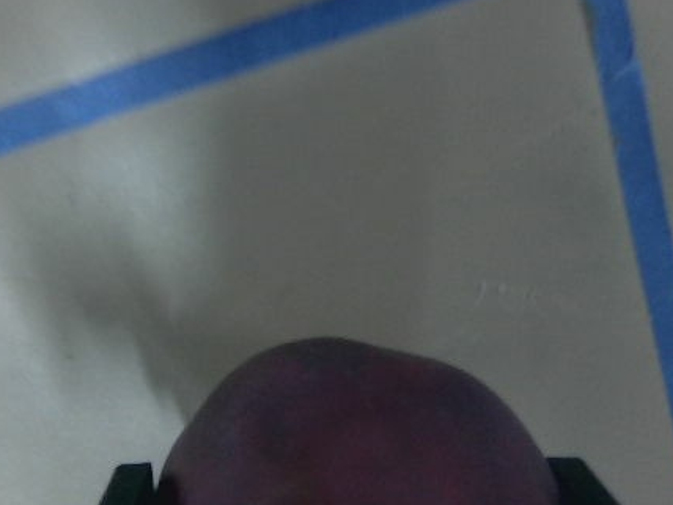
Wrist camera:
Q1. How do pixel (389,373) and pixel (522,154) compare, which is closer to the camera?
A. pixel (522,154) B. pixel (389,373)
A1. B

